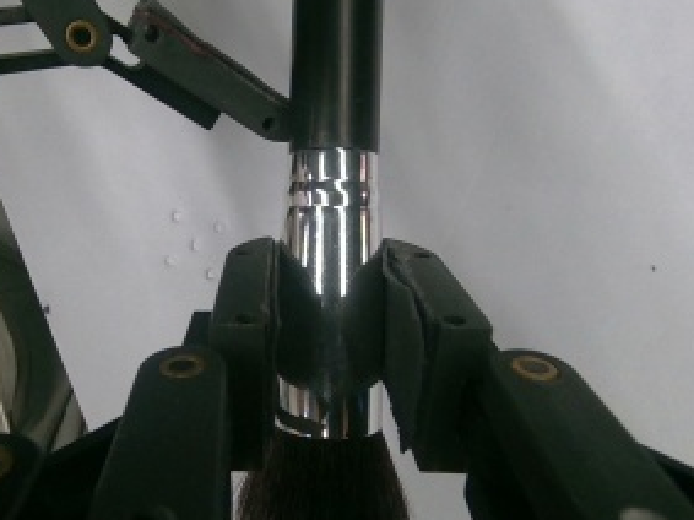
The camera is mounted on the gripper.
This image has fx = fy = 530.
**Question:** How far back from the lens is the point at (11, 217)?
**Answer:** Approx. 0.168 metres.

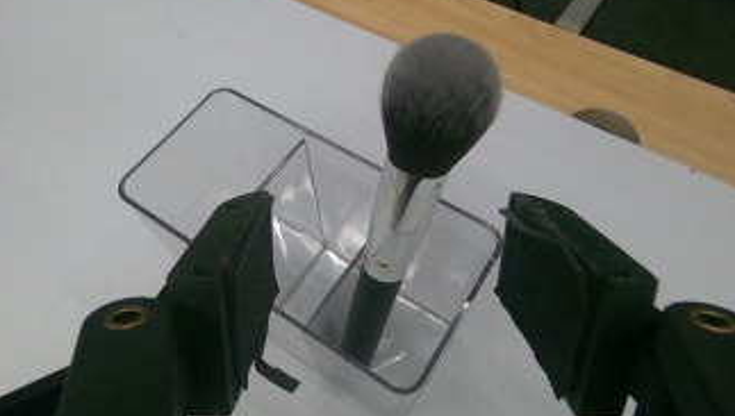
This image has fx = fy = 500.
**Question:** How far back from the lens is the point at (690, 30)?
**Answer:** Approx. 1.411 metres.

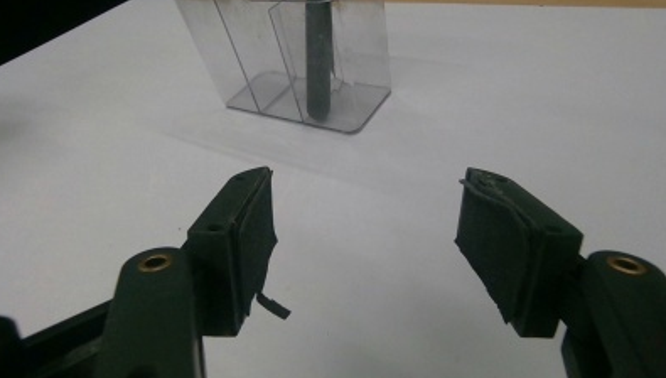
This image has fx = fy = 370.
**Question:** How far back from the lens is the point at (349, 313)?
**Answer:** Approx. 0.158 metres.

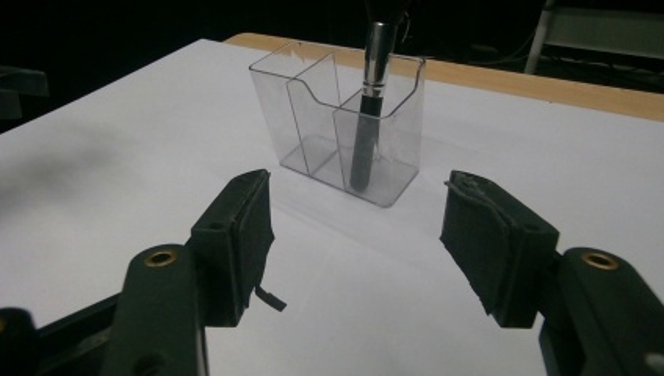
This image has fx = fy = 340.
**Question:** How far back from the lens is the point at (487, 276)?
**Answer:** Approx. 0.082 metres.

